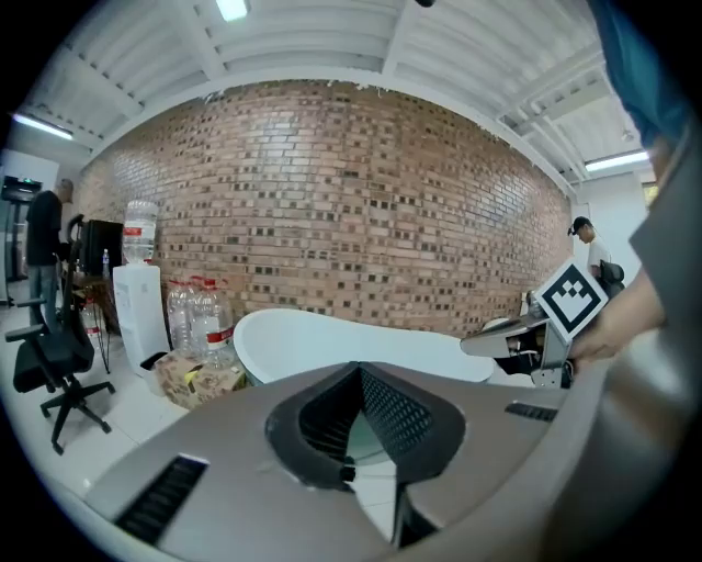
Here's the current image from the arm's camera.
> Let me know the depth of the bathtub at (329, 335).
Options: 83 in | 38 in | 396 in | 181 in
38 in
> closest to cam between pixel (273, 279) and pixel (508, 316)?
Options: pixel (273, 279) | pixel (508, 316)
pixel (273, 279)
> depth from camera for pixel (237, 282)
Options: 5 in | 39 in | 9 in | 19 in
39 in
